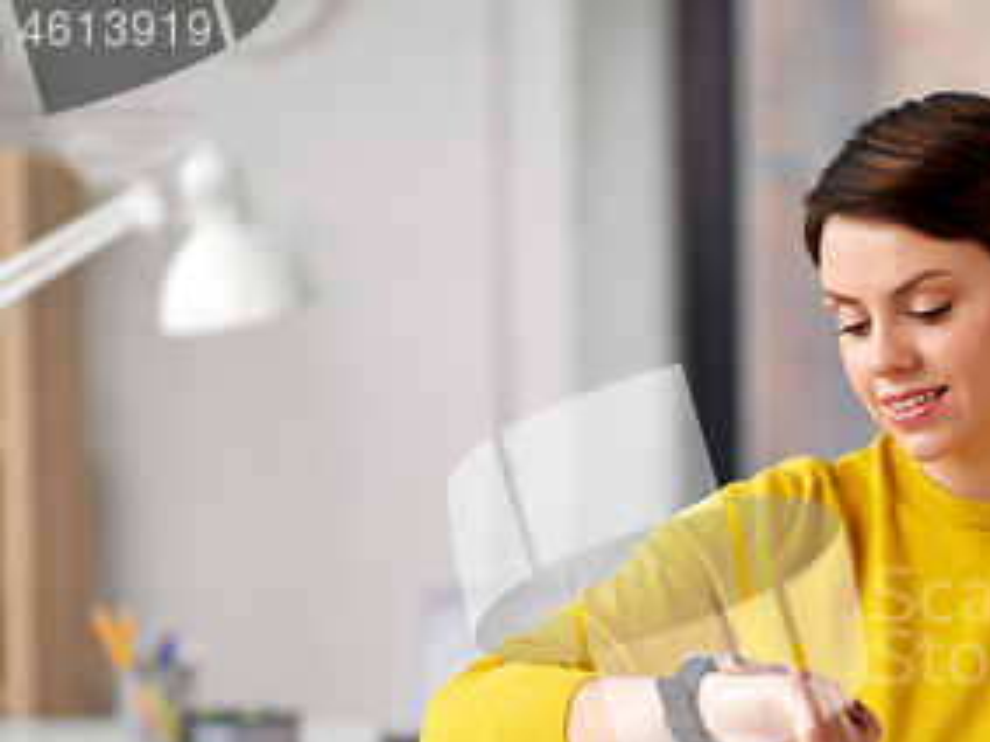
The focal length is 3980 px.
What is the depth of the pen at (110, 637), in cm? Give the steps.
Opposite edges: (98, 605), (126, 670)
Actual size across the line of sight ≈ 6.7 cm
Size in pixels = √((126 − 98)² + (670 − 605)²) = 71 px
Depth = focal length × actual size / size in pixels = 3980 × 6.7 / 71 = 375.6 cm
